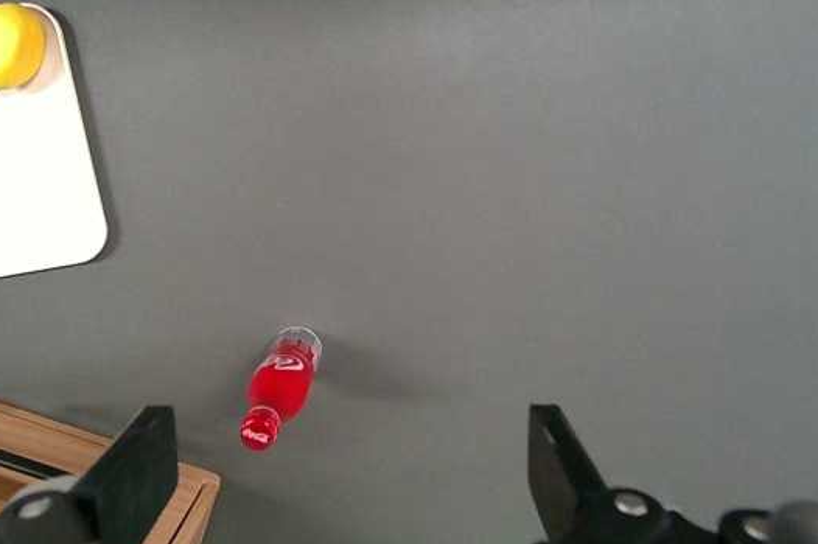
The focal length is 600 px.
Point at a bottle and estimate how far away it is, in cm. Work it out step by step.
Location: (280, 381)
Edges: (253, 380), (306, 398)
Size in the image = sqrt((306 - 253)^2 + (398 - 380)^2) = 56 px
Physical size ≈ 5.0 cm
Depth = focal length * physical size / size in the image = 600 * 5.0 / 56 = 53.6 cm
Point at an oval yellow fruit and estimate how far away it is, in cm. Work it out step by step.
Location: (8, 38)
Edges: (7, 3), (7, 87)
Size in the image = 87 - 3 = 84 px
Physical size ≈ 8.0 cm
Depth = focal length * physical size / size in the image = 600 * 8.0 / 84 = 57.1 cm
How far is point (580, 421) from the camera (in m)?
0.65
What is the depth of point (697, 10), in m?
0.60
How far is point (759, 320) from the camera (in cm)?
63.9
